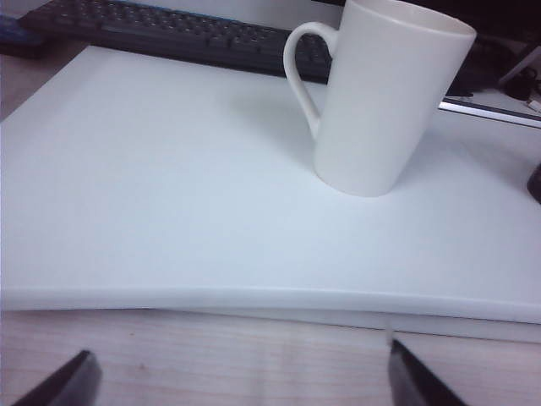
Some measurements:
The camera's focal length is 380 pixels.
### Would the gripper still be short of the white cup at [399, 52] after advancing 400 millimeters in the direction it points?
no

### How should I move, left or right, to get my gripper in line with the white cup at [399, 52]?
right

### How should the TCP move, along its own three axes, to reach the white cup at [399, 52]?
right 78 millimeters / up 47 millimeters / forward 175 millimeters

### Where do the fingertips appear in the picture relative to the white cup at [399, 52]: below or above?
below

